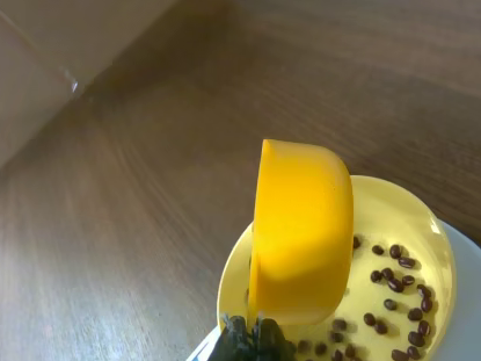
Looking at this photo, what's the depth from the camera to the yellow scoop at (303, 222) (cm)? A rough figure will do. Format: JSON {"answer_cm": 11}
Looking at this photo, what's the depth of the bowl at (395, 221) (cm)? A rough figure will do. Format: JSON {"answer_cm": 20}
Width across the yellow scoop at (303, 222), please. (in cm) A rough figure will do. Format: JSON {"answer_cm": 3}
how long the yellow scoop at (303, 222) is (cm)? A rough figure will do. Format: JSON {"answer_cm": 6}
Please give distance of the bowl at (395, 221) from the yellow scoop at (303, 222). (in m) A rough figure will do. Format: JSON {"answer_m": 0.11}
